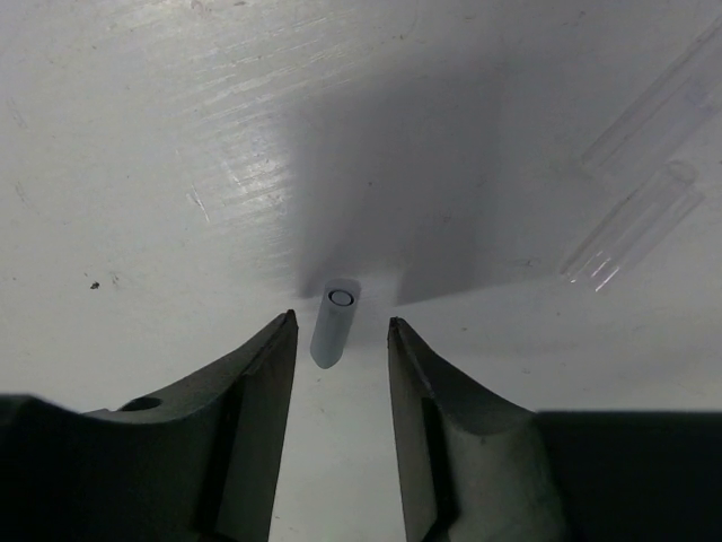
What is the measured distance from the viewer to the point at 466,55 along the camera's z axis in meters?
0.111

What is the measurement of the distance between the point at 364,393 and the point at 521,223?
0.323 ft

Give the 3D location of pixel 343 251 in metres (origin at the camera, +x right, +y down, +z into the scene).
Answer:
(-0.005, -0.008, 0.148)

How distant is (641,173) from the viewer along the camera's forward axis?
0.127 meters

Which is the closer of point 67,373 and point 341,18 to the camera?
point 341,18

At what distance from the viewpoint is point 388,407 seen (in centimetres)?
19.6

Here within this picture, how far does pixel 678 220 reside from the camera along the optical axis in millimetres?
135

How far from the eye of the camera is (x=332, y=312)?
16.1 cm

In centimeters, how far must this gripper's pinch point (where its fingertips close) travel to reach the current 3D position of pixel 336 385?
5.0

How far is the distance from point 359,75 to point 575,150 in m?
0.064

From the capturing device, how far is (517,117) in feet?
0.392

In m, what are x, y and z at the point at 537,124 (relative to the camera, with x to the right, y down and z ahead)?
(0.049, -0.041, 0.120)

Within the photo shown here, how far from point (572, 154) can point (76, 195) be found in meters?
0.152

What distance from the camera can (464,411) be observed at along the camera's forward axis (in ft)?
0.238

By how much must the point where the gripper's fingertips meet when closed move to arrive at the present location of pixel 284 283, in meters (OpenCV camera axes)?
(-0.021, -0.014, 0.008)

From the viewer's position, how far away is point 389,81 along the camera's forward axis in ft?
0.379

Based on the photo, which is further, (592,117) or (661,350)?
(661,350)

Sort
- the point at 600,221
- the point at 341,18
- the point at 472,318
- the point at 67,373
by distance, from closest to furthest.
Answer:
the point at 341,18, the point at 600,221, the point at 472,318, the point at 67,373

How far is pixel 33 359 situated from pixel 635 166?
23.9 cm

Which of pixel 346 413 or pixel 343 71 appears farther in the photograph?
pixel 346 413

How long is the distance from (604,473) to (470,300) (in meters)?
0.129

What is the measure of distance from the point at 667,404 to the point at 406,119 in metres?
0.168

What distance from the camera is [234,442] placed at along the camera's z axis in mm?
77

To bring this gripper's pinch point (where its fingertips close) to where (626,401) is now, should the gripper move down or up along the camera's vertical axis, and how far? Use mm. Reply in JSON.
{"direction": "down", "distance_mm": 37}

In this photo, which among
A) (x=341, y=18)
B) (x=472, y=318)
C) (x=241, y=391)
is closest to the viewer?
(x=241, y=391)

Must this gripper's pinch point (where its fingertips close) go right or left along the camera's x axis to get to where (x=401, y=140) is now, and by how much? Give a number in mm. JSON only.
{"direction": "right", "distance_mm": 18}

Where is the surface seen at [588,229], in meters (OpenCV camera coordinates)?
(0.072, -0.014, 0.139)
